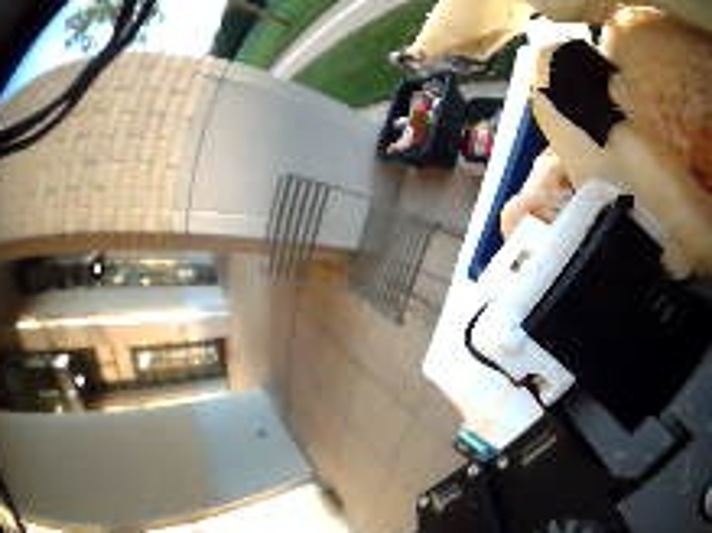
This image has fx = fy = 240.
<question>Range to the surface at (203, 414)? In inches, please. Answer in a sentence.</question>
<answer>The surface at (203, 414) lies at roughly 123.9 inches from the camera.</answer>
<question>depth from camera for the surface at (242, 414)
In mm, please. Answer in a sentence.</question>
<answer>In camera coordinates, the surface at (242, 414) has a depth of 3337 millimetres.</answer>
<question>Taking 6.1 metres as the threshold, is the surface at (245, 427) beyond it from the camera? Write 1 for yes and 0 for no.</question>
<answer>0</answer>
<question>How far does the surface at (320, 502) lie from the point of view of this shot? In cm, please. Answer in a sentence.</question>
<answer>The distance from the camera to the surface at (320, 502) is 209.1 centimetres.</answer>
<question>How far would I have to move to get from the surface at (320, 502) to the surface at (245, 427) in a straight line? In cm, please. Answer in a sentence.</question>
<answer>The actual distance between the surface at (320, 502) and the surface at (245, 427) is close to 162.3 centimetres.</answer>
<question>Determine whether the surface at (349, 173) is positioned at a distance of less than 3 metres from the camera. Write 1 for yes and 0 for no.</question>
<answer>1</answer>
